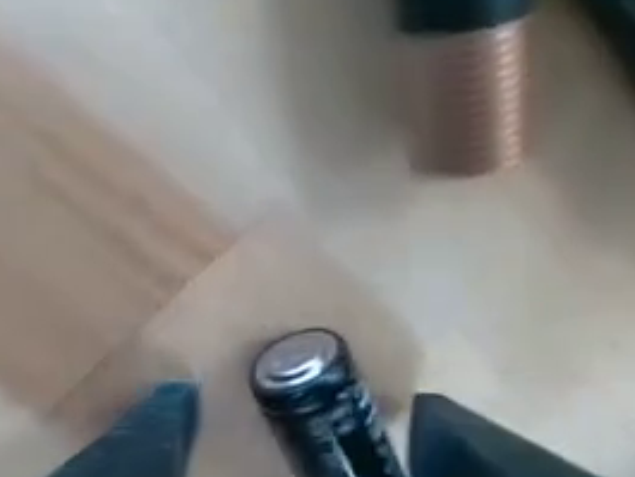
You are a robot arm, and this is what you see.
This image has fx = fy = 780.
the point at 571,10 depth (from camera): 9.1 centimetres
closer to viewer the point at 171,140 vs the point at 569,387: the point at 171,140
the point at 509,128 camera depth: 8.6 centimetres
Distance (the point at 212,61, the point at 571,10): 4.0 centimetres
the point at 212,61 z-depth: 8.3 centimetres
